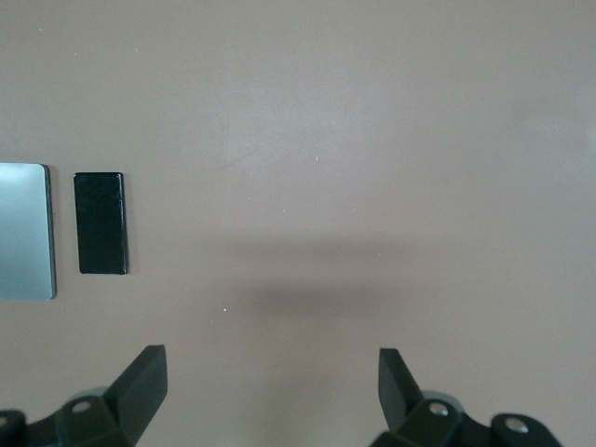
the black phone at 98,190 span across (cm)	7.6
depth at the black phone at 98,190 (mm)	544
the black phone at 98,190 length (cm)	15.6
